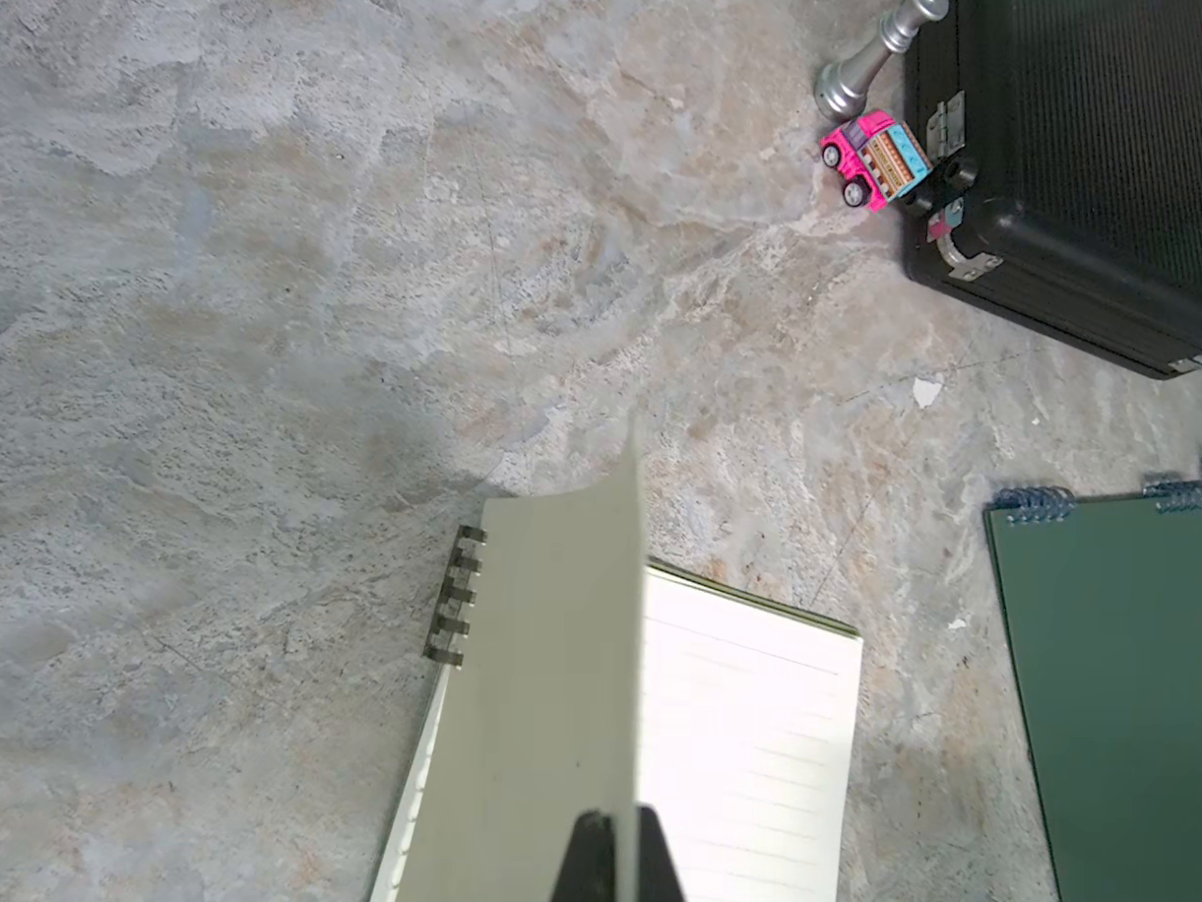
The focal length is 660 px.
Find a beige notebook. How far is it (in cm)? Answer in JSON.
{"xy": [670, 709], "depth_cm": 26.5}
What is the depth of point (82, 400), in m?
0.219
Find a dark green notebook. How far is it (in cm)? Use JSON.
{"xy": [1110, 574], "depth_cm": 36.8}
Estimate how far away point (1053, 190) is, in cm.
32.2
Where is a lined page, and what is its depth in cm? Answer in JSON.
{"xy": [749, 680], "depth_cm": 28.0}
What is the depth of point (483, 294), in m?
0.276
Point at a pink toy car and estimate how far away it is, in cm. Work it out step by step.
Location: (874, 152)
Opposite edges: (849, 121), (896, 197)
Size in the image = sqrt((896 - 849)^2 + (197 - 121)^2) = 89 px
Real size: about 4.4 cm
Depth = focal length * real size / size in the image = 660 * 4.4 / 89 = 32.6 cm
